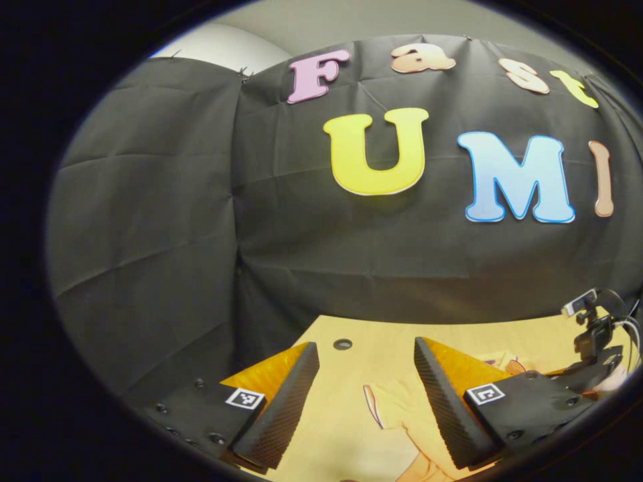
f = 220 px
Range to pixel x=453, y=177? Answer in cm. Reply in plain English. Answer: Pixel x=453, y=177 appears at a camera distance of 58.6 cm.
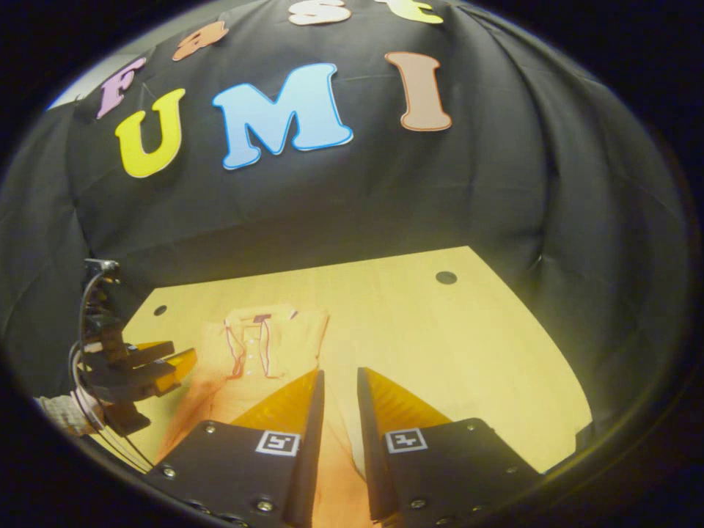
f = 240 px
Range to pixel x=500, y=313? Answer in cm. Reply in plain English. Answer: Pixel x=500, y=313 appears at a camera distance of 42.5 cm.
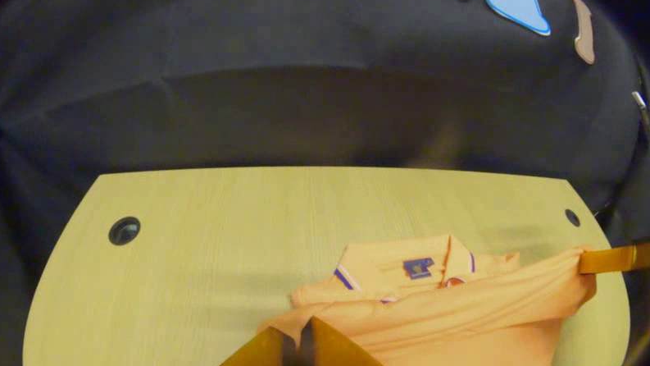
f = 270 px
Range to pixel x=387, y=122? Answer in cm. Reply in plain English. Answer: Pixel x=387, y=122 appears at a camera distance of 46.5 cm.
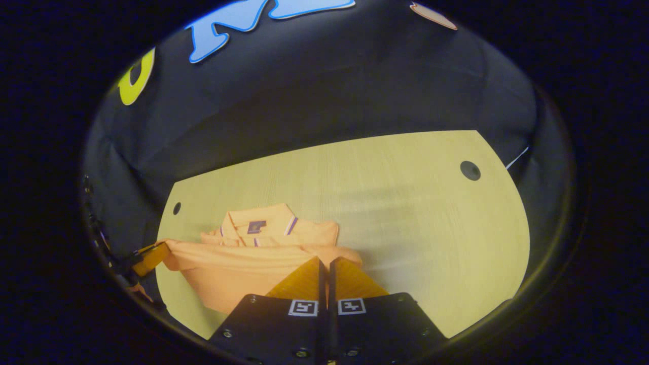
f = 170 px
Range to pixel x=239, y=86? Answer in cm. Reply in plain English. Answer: Pixel x=239, y=86 appears at a camera distance of 27.6 cm.
